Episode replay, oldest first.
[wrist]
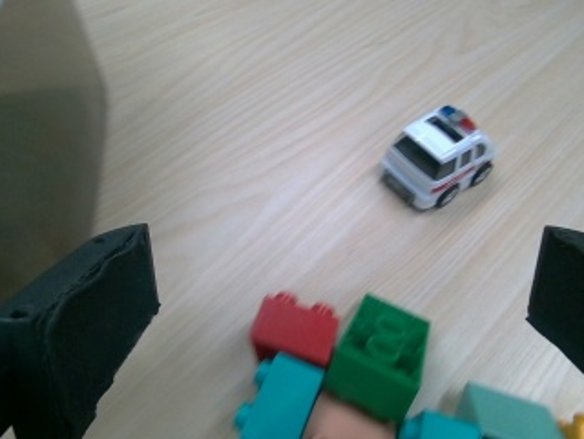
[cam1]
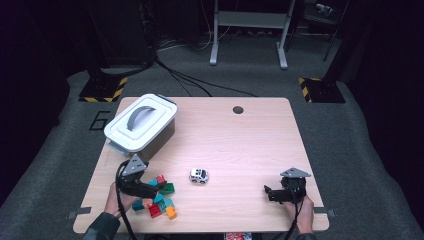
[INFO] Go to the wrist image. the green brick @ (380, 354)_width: 31 mm
